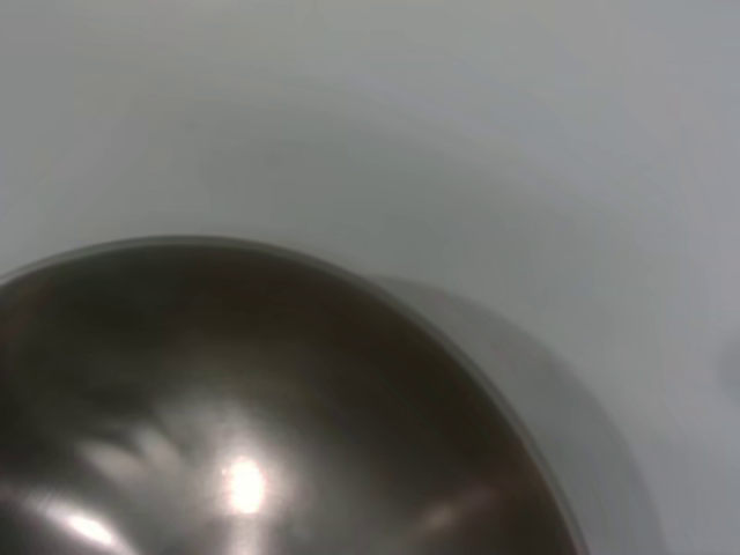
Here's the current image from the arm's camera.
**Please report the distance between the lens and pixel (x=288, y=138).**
About 32.2cm.

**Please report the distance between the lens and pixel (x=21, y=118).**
About 33.2cm.

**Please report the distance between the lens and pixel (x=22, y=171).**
About 32.3cm.

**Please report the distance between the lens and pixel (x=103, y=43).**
About 34.4cm.

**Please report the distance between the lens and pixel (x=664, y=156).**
About 31.7cm.

